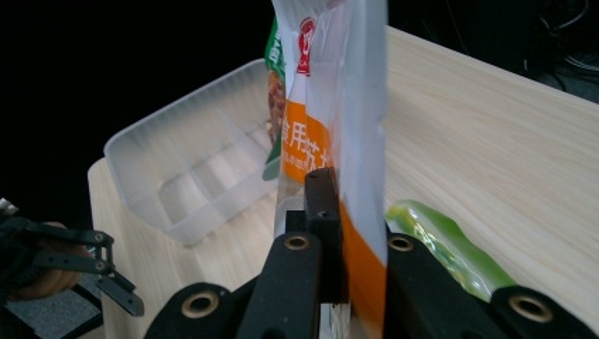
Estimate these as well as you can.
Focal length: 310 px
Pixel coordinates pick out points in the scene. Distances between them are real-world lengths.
**Distance from point (206, 117) to point (197, 134)? Round it.**
approx. 3 centimeters

**What's the as-the-crow-flies distance from point (141, 122) to point (20, 228)? Round it.**
approx. 18 centimeters

**Point (141, 122) is how far from the camera? Round it.**
approx. 38 centimeters

**Give me the range from the camera to point (416, 232). Round it.**
approx. 28 centimeters

**How far away from the viewer does point (197, 134) sit? Round it.**
approx. 42 centimeters

